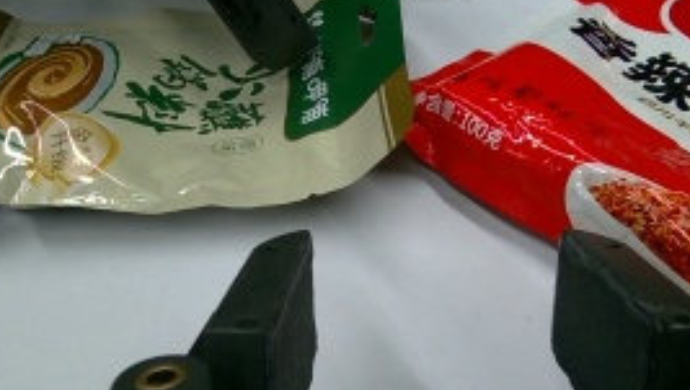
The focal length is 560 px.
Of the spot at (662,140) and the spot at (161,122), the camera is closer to the spot at (662,140).
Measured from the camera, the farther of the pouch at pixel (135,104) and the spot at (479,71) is the pouch at pixel (135,104).
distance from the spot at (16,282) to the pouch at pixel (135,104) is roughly 7 centimetres
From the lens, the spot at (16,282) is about 17 centimetres away.
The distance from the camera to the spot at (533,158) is 15 centimetres.
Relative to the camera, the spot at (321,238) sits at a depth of 17 centimetres.
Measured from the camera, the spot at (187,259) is 17 centimetres away.
